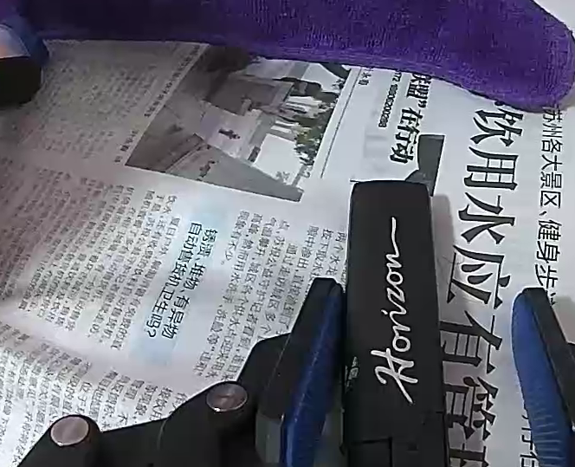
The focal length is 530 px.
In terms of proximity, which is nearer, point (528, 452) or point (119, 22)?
point (528, 452)

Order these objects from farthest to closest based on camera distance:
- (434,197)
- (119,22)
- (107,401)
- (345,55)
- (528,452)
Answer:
(119,22) > (345,55) > (434,197) > (107,401) > (528,452)

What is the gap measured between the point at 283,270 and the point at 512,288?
5.8 centimetres

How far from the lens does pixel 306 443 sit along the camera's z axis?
83mm

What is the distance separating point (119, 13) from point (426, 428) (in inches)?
7.22

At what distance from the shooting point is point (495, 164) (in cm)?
14.3

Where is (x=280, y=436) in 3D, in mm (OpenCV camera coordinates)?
(-2, 31, 78)

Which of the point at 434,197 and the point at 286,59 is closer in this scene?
the point at 434,197

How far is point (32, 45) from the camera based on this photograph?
19.9cm

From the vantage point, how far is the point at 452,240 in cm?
13.3

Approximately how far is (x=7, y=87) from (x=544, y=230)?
0.197 m

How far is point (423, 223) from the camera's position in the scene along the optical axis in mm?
128

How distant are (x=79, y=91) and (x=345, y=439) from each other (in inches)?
6.39

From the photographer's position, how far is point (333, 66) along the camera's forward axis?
0.586ft

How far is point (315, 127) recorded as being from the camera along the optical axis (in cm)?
16.3

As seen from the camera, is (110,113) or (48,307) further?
(110,113)

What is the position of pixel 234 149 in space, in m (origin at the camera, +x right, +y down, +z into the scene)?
(-0.017, -0.026, 0.165)

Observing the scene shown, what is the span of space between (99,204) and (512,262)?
0.122m

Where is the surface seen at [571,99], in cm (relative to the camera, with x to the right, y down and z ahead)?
(8.9, -4.2, 14.7)

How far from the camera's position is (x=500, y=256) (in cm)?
12.7

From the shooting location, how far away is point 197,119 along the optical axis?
175mm

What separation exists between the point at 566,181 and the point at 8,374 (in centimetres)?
16.5

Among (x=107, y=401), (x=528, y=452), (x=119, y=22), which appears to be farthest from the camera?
(x=119, y=22)
